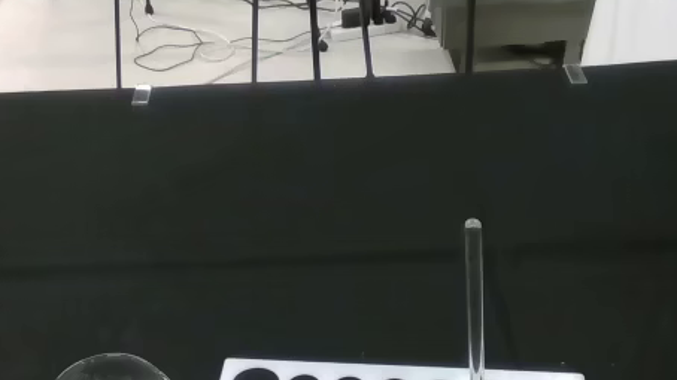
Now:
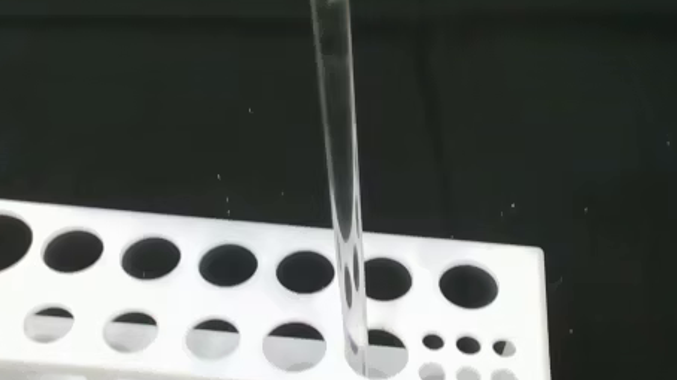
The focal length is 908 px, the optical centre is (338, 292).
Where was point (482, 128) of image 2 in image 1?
[537, 315]
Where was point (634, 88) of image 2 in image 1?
[640, 285]
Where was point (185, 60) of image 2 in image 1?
[332, 280]
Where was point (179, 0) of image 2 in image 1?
[323, 243]
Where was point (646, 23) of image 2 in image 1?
[645, 242]
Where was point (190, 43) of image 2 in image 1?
[334, 270]
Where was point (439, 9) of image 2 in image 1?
[499, 240]
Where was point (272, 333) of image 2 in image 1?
out of view
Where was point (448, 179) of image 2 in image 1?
[517, 348]
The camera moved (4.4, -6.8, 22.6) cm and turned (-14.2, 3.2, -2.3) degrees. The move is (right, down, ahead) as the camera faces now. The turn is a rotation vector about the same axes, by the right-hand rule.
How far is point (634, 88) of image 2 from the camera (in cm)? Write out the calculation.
In image 1: (640, 285)
Lens distortion: small
Corrected for the turn = (640, 285) rotated by (14.2, -3.2, 2.3) degrees = (598, 68)
Shift in x = 598 - 634 = -36 px
Pixels from centre = 598 - 338 = 260 px
Depth = (focal length × move right - pixels from centre × move ahead) / shift = (908 × 4.4 - 260 × 22.6) / (-36) = (3995.2 - 5876) / (-36) = -1880.8 / (-36) = 52.2 cm
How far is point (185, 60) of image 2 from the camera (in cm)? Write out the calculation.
In image 1: (332, 280)
Lens distortion: small
Corrected for the turn = (332, 280) rotated by (14.2, -3.2, 2.3) degrees = (285, 48)
Shift in x = 285 - 185 = 100 px
Pixels from centre = 285 - 338 = -53 px
Depth = (focal length × move right - pixels from centre × move ahead) / shift = (908 × 4.4 - (-53) × 22.6) / 100 = (3995.2 - (-1197.8)) / 100 = 5193 / 100 = 51.9 cm
